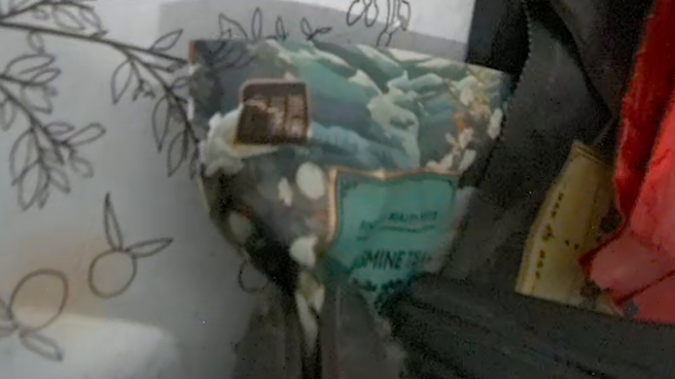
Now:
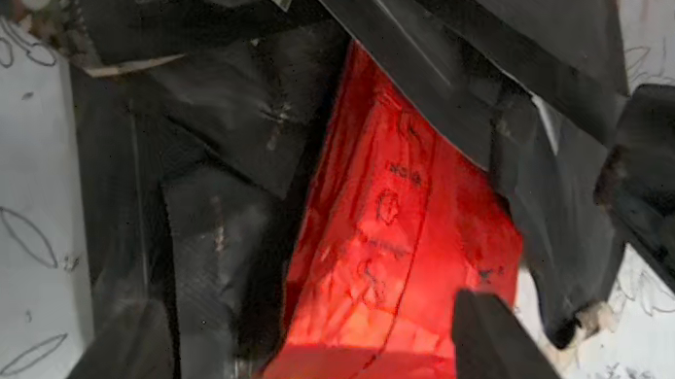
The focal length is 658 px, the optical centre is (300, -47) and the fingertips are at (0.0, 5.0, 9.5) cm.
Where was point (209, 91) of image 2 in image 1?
[581, 1]
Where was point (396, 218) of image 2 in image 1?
out of view
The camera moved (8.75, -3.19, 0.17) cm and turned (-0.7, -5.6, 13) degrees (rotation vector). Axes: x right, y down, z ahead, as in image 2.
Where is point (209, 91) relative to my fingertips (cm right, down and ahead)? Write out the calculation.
Same point in image 1: (581, 1)
Lens distortion: small
With the camera's turn undone = (581, 1) rotated by (0.7, 5.6, -13) degrees = (663, -80)
Shift in x = 663 - 209 = 454 px
Pixels from centre = 663 - 300 = 363 px
Depth = (focal length · move right - pixels from centre · move ahead) / shift = (658 · 8.75 - 363 · 0.17) / 454 = (5757.5 - 61.71) / 454 = 5695.79 / 454 = 12.5 cm
Right of the camera = (x - centre x) · depth / focal length = (209 - 300) · 12.5 / 658 = -1.7 cm
Down from the camera = (y - centre y) · depth / focal length = (91 - (-47)) · 12.5 / 658 = 2.6 cm
Offset = (right, down, depth) - fingertips = (-1.7, 2.6, 12.5) - (0.0, 5.0, 9.5) = (-1.7, -2.4, 3.0) cm
Between the fingers? no
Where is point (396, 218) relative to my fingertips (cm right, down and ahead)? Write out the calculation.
Same point in image 1: out of view, so can't triangulate
Depth by eye ≈ 12.6 cm
Right of the camera ≈ 1.8 cm
Down from the camera ≈ 4.8 cm
Offset = (right, down, depth) - fingertips = (1.8, 4.8, 12.6) - (0.0, 5.0, 9.5) = (1.8, -0.2, 3.1) cm
Between the fingers? no
